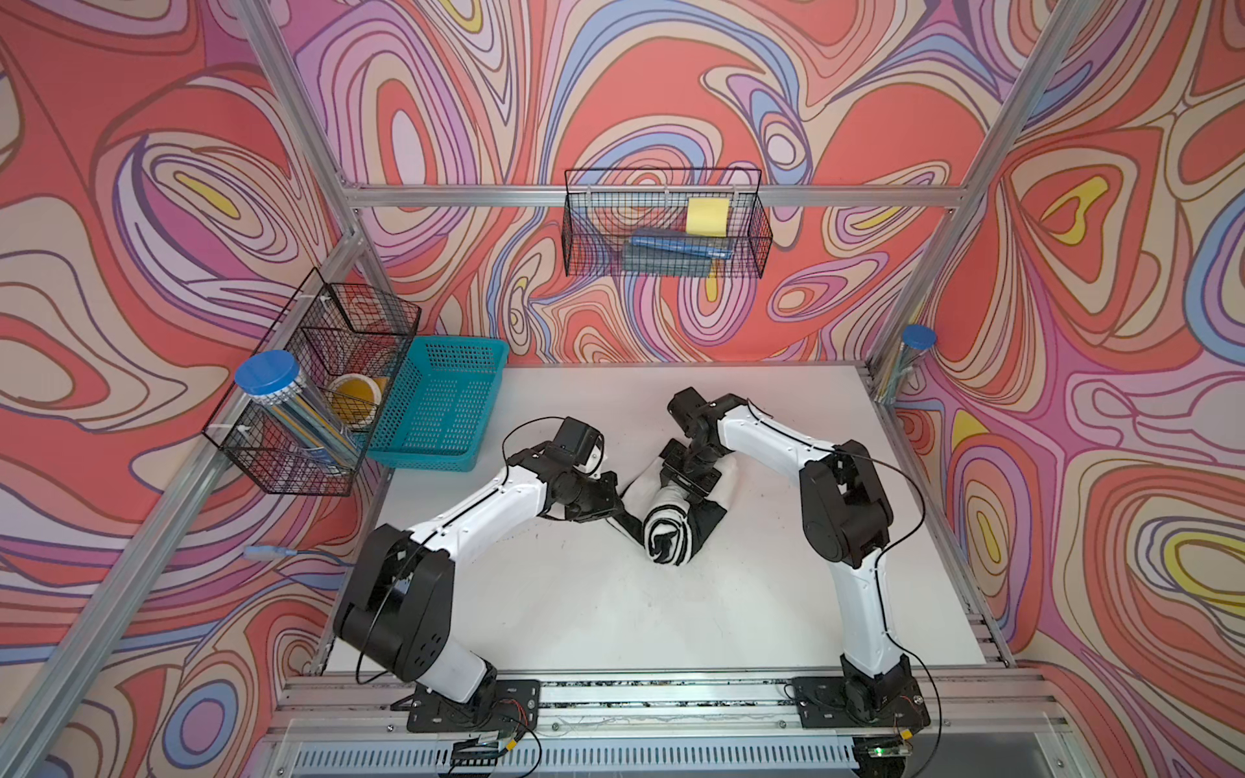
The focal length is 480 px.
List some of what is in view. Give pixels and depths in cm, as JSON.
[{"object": "yellow sticky note pad", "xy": [705, 216], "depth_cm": 90.9}, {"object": "blue lid clear jar", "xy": [271, 378], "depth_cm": 57.4}, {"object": "teal plastic basket", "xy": [436, 413], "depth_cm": 112.9}, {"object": "blue cap tube on frame", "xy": [916, 340], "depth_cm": 103.7}, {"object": "aluminium rail front", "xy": [683, 707], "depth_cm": 76.0}, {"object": "blue pen in basket", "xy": [664, 244], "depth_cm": 89.4}]
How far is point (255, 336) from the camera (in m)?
0.706
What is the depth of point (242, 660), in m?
0.688
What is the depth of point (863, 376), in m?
1.226
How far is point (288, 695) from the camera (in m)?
0.764
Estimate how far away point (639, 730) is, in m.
0.734
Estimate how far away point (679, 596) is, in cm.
86.2
